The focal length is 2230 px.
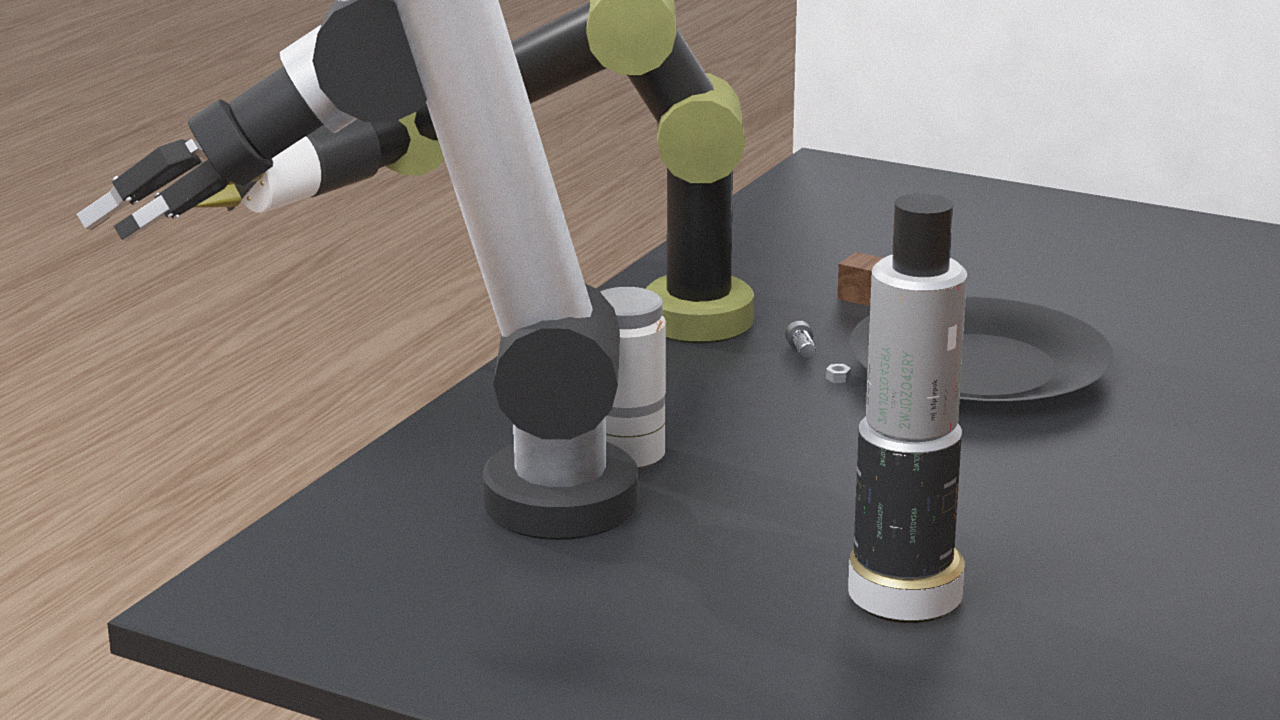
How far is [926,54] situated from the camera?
2.521 metres

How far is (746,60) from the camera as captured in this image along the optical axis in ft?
18.101

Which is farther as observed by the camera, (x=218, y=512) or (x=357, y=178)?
(x=218, y=512)

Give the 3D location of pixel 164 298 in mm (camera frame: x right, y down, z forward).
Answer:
(-876, -113, 4108)

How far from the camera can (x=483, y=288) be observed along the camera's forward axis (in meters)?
4.149

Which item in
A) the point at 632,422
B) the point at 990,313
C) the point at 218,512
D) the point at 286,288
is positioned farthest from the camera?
the point at 286,288

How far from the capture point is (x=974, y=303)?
2.147m

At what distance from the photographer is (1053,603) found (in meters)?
1.662

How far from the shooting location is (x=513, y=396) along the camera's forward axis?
1.712m

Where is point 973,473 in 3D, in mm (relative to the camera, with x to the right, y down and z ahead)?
(278, 95, 1858)

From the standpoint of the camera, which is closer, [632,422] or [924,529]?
[924,529]

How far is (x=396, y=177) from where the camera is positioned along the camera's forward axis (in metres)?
4.722

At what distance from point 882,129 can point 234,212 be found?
2.238 metres

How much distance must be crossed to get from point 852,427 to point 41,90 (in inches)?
149.23

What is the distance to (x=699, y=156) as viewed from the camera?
6.686 ft

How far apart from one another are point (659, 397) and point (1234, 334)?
24.36 inches

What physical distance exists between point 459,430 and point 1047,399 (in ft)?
1.719
